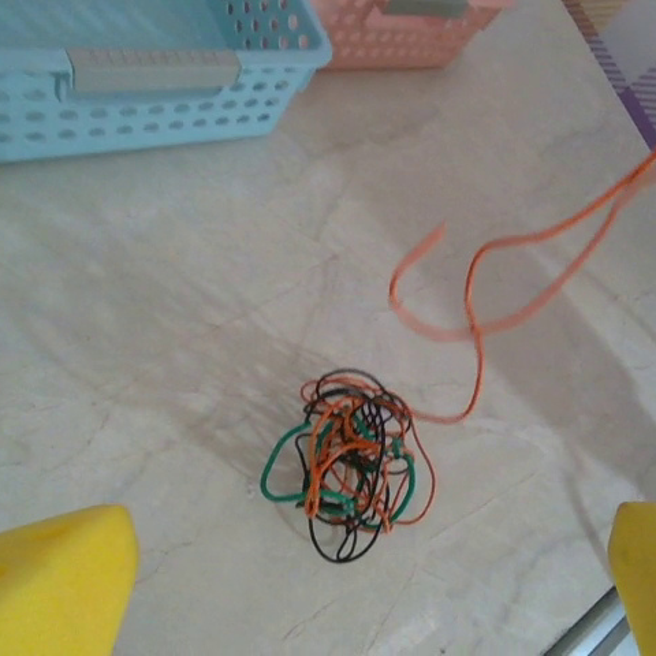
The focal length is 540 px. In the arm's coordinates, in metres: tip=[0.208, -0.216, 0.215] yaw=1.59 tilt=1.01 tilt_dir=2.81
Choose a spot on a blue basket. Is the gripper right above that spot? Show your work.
Blue basket: pixel (45, 78)
Where the gripper would land: (170, 574)
Gap right in the picture ≈ -0.094 m
Gap up in the picture ≈ 0.194 m
Picture right, in the arm's axes = (cos(yaw), sin(yaw)) = (cos(1.59), sin(1.59)) = (-0.019, 1.000)
Picture up, in the arm's axes = (-sin(yaw), cos(yaw)) = (-1.000, -0.019)
Move = gap right × picture right + gap up × picture up = -0.094 × (-0.019, 1.000) + 0.194 × (-1.000, -0.019) = (-0.192, -0.098) m
Target = tip + move = (0.208, -0.216) + (-0.192, -0.098) = (0.016, -0.314) m
Distance to move = √((-0.192)² + (-0.098)²) = 0.216 m
Lined up (within 0.02 m)? 0.216 ≥ 0.02, so no
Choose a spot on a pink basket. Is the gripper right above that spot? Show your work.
Pink basket: pixel (371, 40)
Where the gripper would land: (170, 574)
Gap right in the picture ≈ 0.081 m
Gap up in the picture ≈ 0.364 m
Picture right, in the arm's axes = (cos(yaw), sin(yaw)) = (cos(1.59), sin(1.59)) = (-0.019, 1.000)
Picture up, in the arm's axes = (-sin(yaw), cos(yaw)) = (-1.000, -0.019)
Move = gap right × picture right + gap up × picture up = 0.081 × (-0.019, 1.000) + 0.364 × (-1.000, -0.019) = (-0.366, 0.074) m
Target = tip + move = (0.208, -0.216) + (-0.366, 0.074) = (-0.158, -0.142) m
Distance to move = √((-0.366)² + 0.074²) = 0.373 m
Lined up (within 0.02 m)? 0.373 ≥ 0.02, so no
